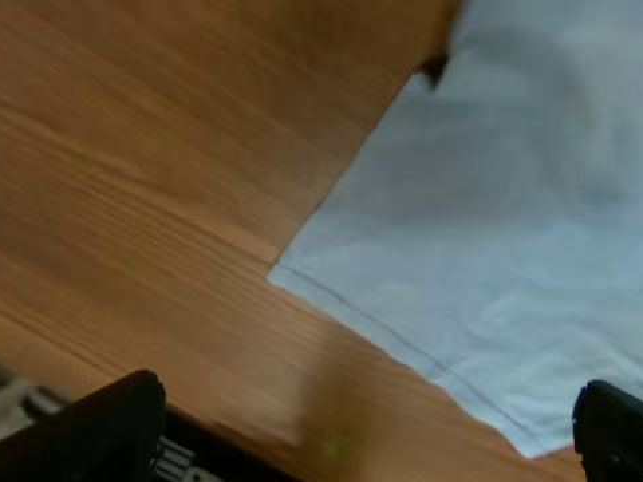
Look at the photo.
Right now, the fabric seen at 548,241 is 13.4cm from the gripper tips.
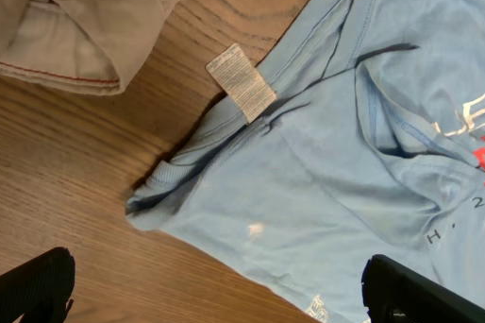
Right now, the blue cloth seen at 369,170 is 20.2cm from the gripper tips.
